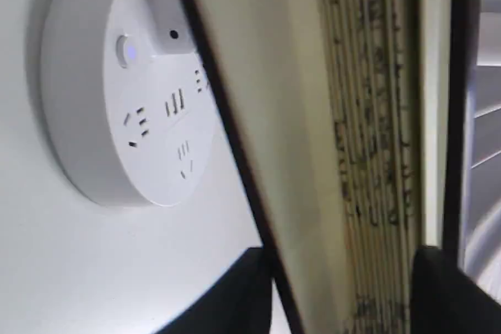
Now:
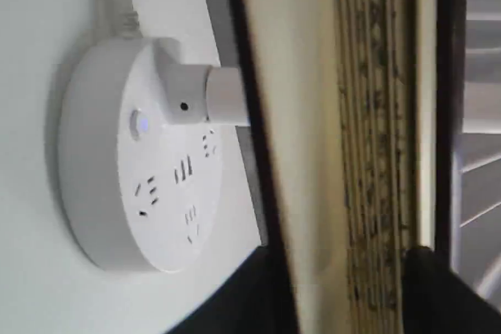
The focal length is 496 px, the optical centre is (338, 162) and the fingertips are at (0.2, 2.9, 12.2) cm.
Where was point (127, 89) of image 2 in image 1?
[113, 10]
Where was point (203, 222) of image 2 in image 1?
[197, 159]
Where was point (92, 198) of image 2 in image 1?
[79, 126]
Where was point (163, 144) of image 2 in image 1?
[153, 74]
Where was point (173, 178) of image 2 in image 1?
[164, 110]
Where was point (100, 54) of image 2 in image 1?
out of view
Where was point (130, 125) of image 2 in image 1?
[116, 51]
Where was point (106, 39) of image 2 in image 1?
out of view
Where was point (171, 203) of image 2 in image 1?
[163, 136]
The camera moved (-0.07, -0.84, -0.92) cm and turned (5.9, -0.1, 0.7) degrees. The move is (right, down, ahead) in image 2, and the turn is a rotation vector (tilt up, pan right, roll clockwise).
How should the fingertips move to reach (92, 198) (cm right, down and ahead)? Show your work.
In image 1: (79, 126)
Lens distortion: small, but the shift is too small to rely on once the turn is undone
Depth ≈ 24.7 cm
Right of the camera ≈ -12.1 cm
Down from the camera ≈ 1.8 cm
Offset = (right, down, depth) - fingertips = (-12.1, 1.8, 24.7) - (0.2, 2.9, 12.2) = (-12.3, -1.1, 12.5) cm
Between the fingers? no
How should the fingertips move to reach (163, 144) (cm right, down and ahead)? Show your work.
In image 1: (153, 74)
Lens distortion: small, but the shift is too small to rely on once the turn is undone
Depth ≈ 28.8 cm
Right of the camera = (x - centre x) × depth / focal length = (163 - 338) × 28.8 / 496 = -10.2 cm
Down from the camera = (y - centre y) × depth / focal length = (144 - 162) × 28.8 / 496 = -1.0 cm
Offset = (right, down, depth) - fingertips = (-10.2, -1.0, 28.8) - (0.2, 2.9, 12.2) = (-10.4, -3.9, 16.6) cm
Between the fingers? no
